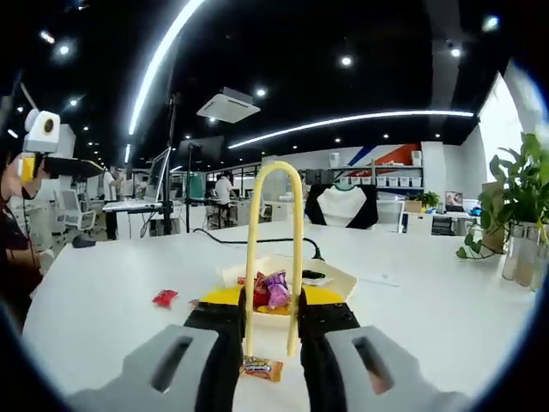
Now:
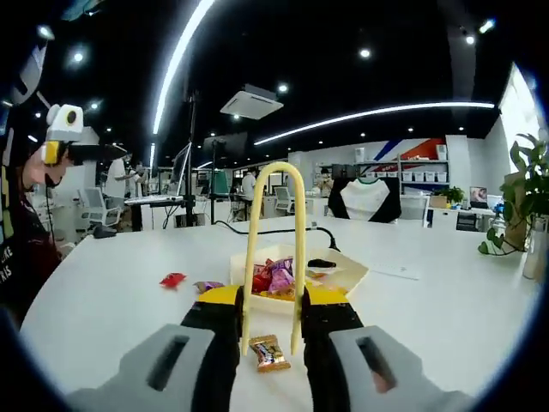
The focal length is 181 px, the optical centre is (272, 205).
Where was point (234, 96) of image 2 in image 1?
[211, 99]
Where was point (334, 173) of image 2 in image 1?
[308, 178]
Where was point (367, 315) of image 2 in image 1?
[360, 321]
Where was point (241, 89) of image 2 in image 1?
[219, 92]
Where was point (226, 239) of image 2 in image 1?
[208, 249]
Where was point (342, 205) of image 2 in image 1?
[319, 211]
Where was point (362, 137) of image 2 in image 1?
[337, 143]
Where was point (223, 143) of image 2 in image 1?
[199, 147]
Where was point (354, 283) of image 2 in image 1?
[347, 291]
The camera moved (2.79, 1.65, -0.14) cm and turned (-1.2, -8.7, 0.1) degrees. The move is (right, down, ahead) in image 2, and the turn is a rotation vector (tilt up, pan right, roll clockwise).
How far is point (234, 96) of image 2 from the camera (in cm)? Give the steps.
Same point in image 1: (211, 99)
Lens distortion: too large to triangulate
Estimated depth ≈ 259.2 cm
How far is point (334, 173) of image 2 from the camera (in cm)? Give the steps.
Same point in image 1: (308, 178)
Lens distortion: small
With the camera's turn undone = (308, 178) rotated by (1.2, 8.7, -0.1) degrees = (338, 173)
Parallax in x = 338 - 334 = 4 px, too small to triangulate
Estimated depth ≈ 371.4 cm
